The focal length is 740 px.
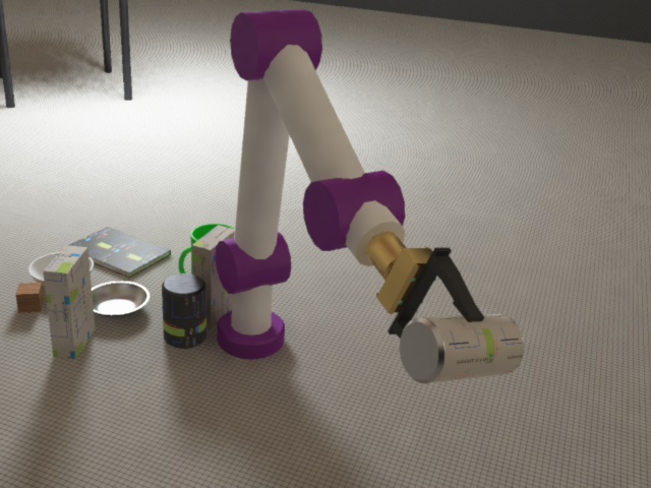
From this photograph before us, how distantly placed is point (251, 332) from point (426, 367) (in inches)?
21.78

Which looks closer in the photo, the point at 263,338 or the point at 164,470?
the point at 164,470

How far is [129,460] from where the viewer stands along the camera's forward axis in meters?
1.01

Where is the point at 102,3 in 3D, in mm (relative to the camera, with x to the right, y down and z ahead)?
(-819, -883, 2692)

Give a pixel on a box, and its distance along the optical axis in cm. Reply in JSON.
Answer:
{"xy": [69, 301], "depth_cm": 115.5}

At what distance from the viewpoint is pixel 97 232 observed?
5.222ft

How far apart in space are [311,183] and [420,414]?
43.9cm

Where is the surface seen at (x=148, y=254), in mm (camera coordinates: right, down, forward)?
(-366, 22, 1518)

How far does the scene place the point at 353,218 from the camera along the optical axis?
89.3cm

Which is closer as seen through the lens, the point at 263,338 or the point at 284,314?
the point at 263,338

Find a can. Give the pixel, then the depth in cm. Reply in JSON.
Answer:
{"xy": [460, 348], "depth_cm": 73.8}

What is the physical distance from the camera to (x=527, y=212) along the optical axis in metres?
1.88

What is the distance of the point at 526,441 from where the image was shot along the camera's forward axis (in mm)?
1113

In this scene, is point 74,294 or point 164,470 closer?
point 164,470

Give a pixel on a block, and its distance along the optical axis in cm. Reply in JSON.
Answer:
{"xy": [30, 297], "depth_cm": 130.6}

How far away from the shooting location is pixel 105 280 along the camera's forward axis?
4.724 feet

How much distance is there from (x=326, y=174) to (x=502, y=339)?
11.87 inches

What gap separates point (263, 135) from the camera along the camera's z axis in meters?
1.06

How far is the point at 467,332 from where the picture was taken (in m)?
0.75

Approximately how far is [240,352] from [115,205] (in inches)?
26.89
